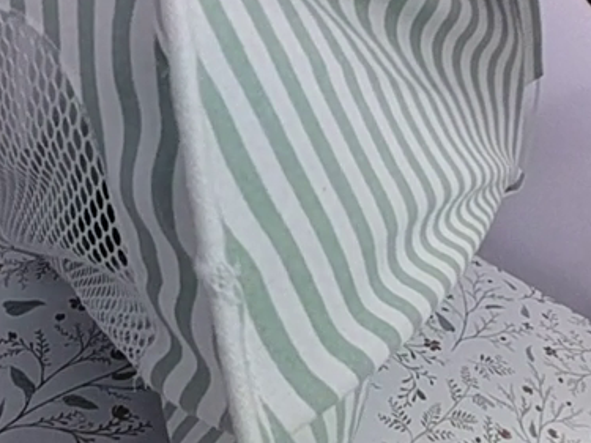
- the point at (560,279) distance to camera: 699 mm
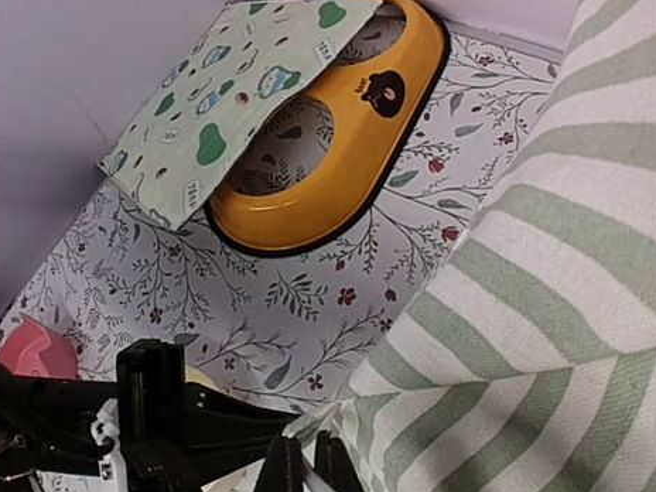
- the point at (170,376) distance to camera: 253 mm
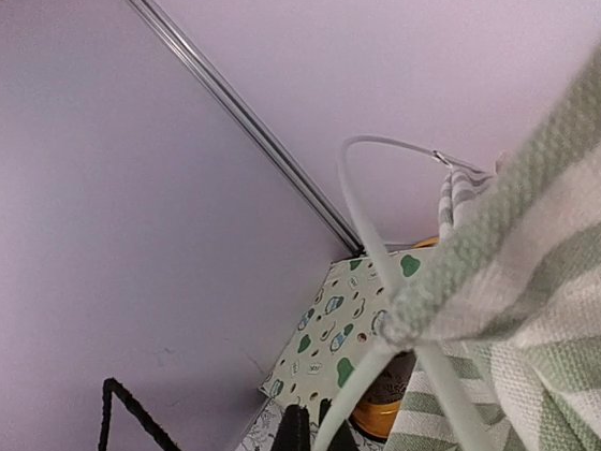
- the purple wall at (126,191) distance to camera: 596 mm
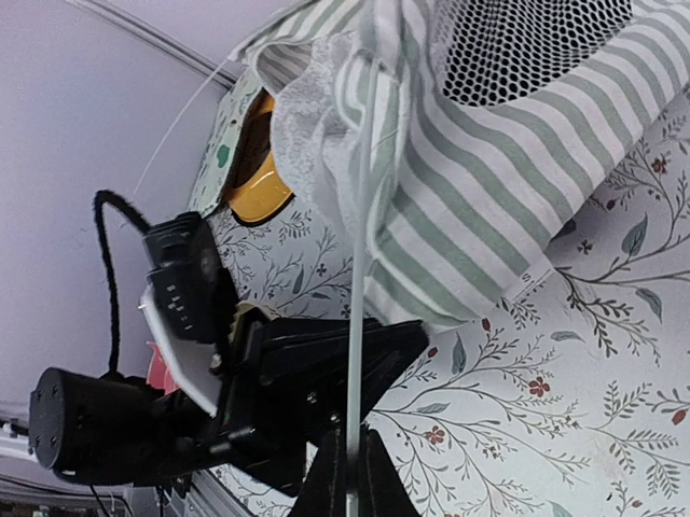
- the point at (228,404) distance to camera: 154 mm
